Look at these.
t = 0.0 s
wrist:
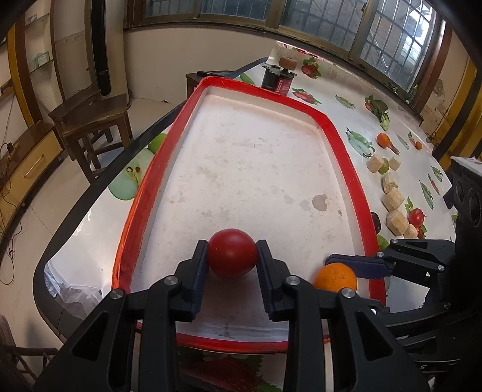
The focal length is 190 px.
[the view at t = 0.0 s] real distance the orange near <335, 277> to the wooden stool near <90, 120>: 104.4 centimetres
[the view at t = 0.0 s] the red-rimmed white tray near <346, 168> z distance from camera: 20.2 centimetres
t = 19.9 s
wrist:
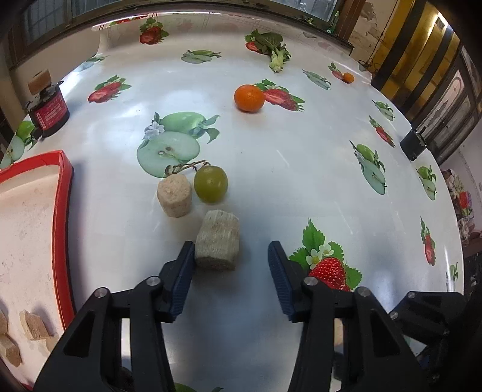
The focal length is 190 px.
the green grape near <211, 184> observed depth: 13.2 centimetres
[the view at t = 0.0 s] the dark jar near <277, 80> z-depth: 29.5 centimetres
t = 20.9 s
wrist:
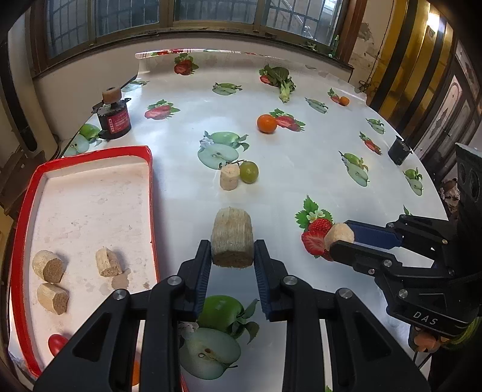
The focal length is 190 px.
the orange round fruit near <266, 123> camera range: 30.4 centimetres
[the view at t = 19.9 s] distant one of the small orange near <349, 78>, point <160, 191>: the small orange near <349, 78>
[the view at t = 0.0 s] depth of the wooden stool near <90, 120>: 65.9 centimetres
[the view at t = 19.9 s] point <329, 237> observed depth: 14.9 centimetres
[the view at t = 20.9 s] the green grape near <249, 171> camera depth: 23.6 centimetres
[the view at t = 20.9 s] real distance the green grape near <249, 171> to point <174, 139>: 14.2 centimetres
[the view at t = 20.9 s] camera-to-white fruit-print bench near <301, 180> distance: 26.4 centimetres
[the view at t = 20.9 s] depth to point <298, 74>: 49.2 centimetres
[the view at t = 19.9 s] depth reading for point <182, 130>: 18.0 centimetres
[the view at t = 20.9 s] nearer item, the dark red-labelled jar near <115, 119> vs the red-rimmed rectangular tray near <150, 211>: the red-rimmed rectangular tray
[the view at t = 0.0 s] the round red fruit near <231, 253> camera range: 10.4 centimetres
